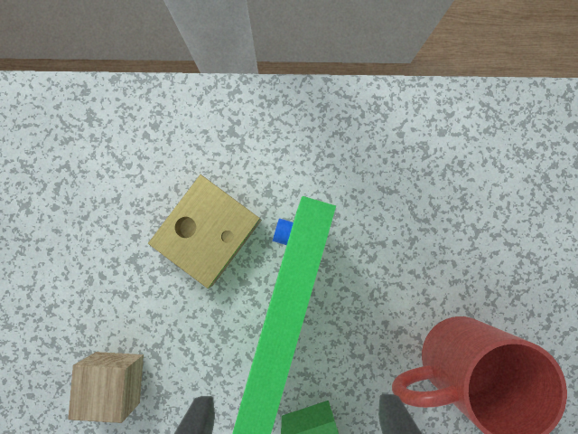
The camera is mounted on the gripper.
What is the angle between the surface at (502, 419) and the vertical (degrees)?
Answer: 0
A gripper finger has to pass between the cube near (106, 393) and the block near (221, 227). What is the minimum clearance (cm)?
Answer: 8
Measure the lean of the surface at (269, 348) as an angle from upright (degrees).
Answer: 90
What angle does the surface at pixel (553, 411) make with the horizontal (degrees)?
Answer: 89
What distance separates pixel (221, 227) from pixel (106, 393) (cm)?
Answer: 15
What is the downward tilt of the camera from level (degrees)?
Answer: 87
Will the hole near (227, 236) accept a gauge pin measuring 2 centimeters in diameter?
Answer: nope
